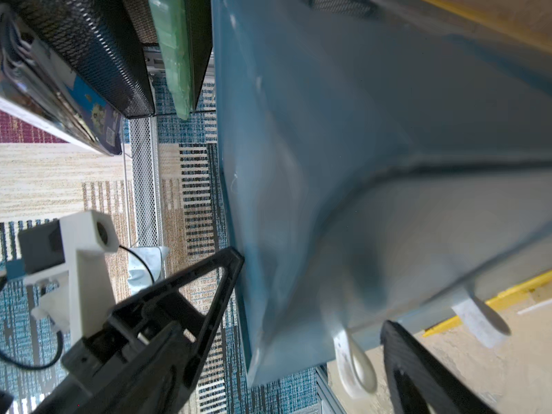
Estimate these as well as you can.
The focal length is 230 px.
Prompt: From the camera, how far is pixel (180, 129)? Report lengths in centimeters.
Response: 54.8 centimeters

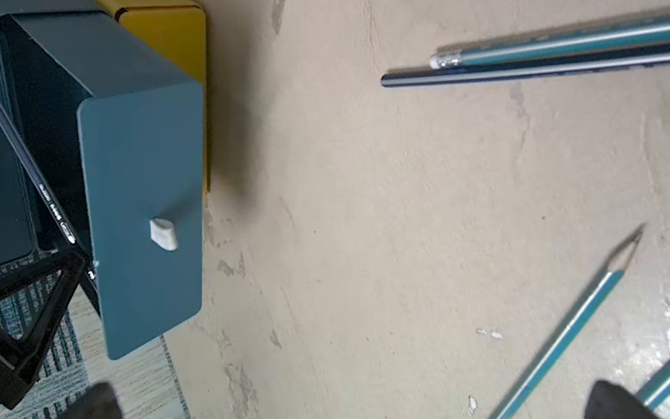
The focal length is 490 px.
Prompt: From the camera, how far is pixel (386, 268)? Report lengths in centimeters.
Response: 31.9 centimeters

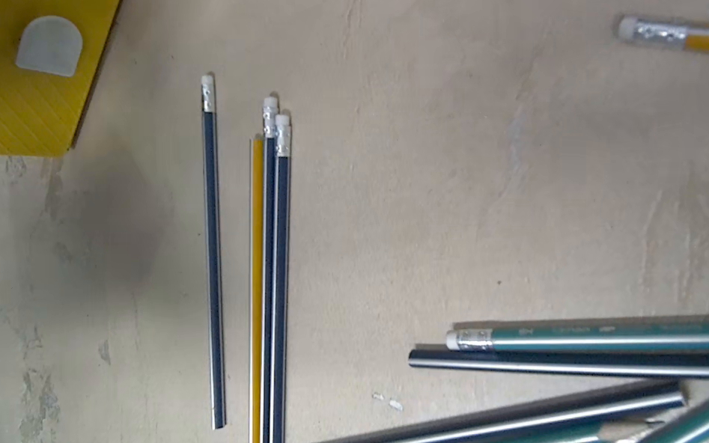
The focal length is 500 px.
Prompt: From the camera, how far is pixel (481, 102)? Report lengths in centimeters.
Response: 19.4 centimeters

